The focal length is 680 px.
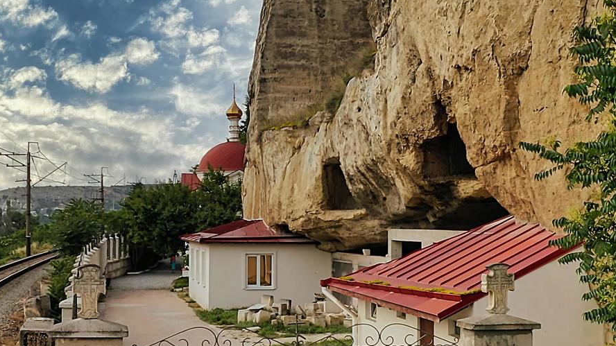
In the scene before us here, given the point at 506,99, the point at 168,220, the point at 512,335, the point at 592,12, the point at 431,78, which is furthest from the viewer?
the point at 168,220

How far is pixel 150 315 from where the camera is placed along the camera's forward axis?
838 inches

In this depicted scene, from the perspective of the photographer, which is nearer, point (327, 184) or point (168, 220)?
point (327, 184)

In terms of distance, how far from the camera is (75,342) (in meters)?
5.57

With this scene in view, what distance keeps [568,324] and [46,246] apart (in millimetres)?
62967

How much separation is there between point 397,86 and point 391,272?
4.66 m

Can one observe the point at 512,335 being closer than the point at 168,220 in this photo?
Yes

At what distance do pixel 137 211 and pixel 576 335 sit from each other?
86.6 ft

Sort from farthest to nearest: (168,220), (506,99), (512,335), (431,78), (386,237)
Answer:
1. (168,220)
2. (386,237)
3. (431,78)
4. (506,99)
5. (512,335)

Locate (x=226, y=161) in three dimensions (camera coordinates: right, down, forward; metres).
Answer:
(-6.70, -0.88, 55.62)

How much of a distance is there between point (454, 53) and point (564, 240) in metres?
6.56

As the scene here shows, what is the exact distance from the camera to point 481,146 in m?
12.0

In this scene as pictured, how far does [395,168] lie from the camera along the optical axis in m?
15.6

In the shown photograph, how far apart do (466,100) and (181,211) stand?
2221 cm

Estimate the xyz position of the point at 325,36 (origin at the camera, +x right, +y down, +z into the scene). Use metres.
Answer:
(0.61, -5.28, 27.50)

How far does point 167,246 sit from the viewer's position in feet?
107

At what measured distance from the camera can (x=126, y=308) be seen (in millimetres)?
22478

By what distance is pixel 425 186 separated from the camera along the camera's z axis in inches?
598

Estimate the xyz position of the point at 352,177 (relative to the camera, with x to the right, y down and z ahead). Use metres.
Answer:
(1.13, 0.13, 18.36)

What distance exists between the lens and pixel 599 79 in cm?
558

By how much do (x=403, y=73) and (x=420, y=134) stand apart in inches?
51.8

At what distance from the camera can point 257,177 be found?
28.3 meters

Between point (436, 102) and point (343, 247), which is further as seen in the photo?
point (343, 247)
